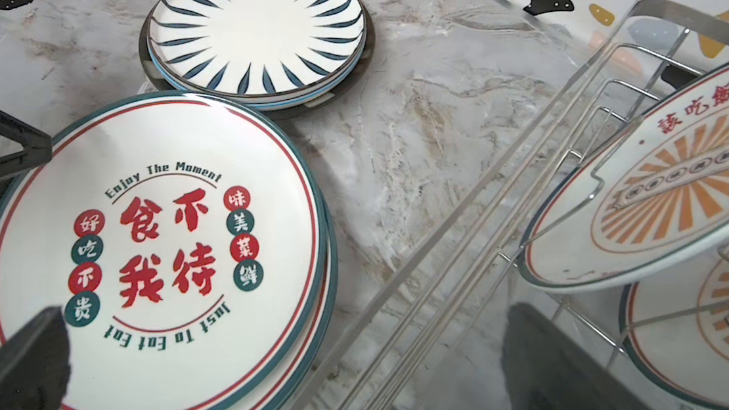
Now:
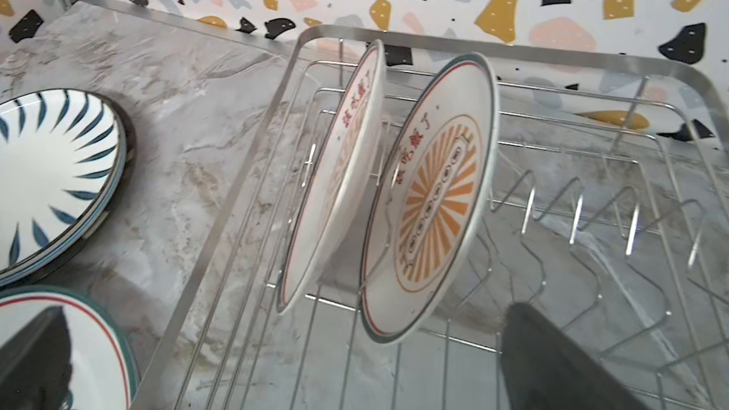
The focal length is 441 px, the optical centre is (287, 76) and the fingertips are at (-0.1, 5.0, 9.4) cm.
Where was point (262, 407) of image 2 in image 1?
[452, 375]
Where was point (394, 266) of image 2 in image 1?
[698, 326]
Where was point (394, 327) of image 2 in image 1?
[709, 394]
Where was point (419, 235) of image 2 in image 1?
out of view
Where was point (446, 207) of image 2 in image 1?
out of view
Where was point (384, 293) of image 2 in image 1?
[678, 350]
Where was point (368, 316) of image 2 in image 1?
[644, 363]
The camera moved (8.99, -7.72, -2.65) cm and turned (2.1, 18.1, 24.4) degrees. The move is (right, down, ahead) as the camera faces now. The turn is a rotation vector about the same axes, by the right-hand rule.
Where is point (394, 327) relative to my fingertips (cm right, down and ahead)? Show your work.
In image 1: (709, 394)
Lens distortion: small
Corrected for the turn = (709, 394) rotated by (-2.1, -18.1, -24.4) degrees = (575, 206)
Parallax in x = 575 - 394 = 181 px
Pixels from centre = 575 - 287 = 288 px
Depth = (focal length · move right - pixels from centre · move ahead) / parallax = (441 · 8.99 - 288 · (-2.65)) / 181 = (3964.59 - (-763.2)) / 181 = 4727.79 / 181 = 26.1 cm
Right of the camera ≈ 6.3 cm
Down from the camera ≈ 13.9 cm
From the fingertips = (right, down, depth) - fingertips = (6.3, 13.9, 26.1) - (-0.1, 5.0, 9.4) = (6.4, 8.9, 16.7) cm
Would the fingertips close on that exact spot? no
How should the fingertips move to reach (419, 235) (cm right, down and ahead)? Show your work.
In image 1: out of view, so can't triangulate
Depth by eye ≈ 29.2 cm
Right of the camera ≈ 8.8 cm
Down from the camera ≈ 9.9 cm
From the fingertips = (right, down, depth) - fingertips = (8.8, 9.9, 29.2) - (-0.1, 5.0, 9.4) = (8.9, 4.9, 19.8) cm
Would the fingertips close on that exact spot? no
